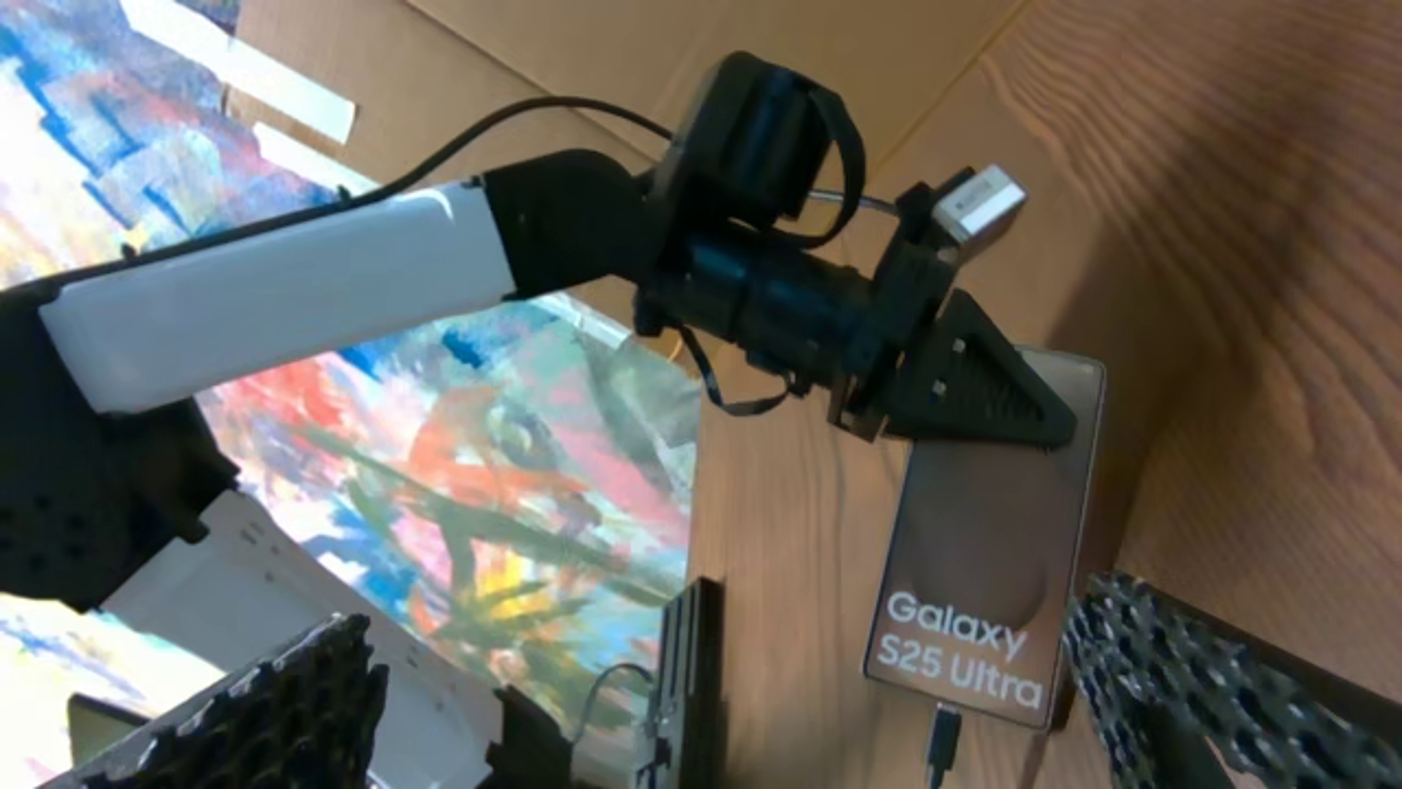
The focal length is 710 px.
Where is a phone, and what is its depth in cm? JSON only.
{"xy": [991, 516], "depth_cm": 30.1}
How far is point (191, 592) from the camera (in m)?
0.308
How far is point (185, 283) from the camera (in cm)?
27.2
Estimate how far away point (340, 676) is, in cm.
8.6
